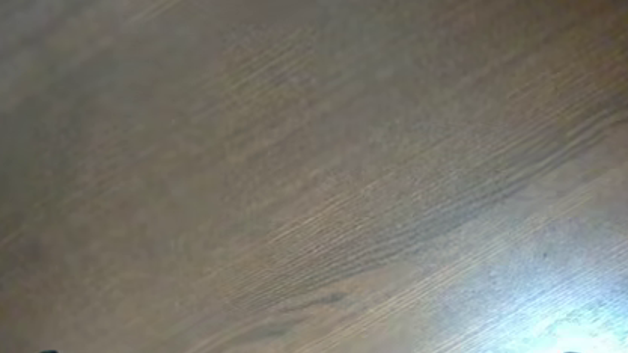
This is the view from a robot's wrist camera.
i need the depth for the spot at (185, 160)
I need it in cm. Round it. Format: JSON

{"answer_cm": 39}

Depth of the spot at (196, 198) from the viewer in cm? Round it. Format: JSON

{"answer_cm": 39}

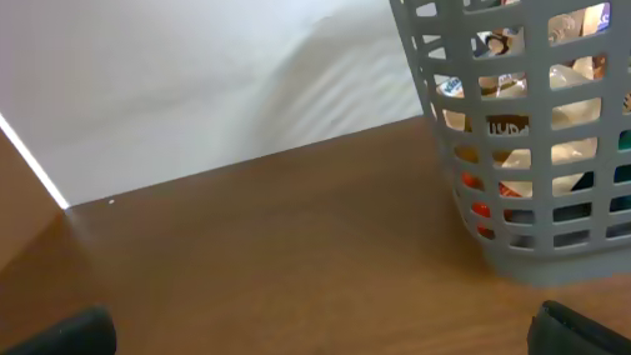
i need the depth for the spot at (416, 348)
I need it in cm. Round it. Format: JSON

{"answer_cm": 28}

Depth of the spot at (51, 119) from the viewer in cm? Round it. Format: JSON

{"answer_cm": 66}

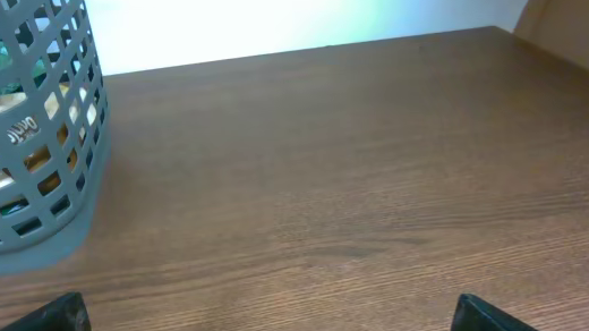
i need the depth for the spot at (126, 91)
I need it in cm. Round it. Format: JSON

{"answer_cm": 52}

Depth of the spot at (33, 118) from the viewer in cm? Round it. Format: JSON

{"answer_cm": 22}

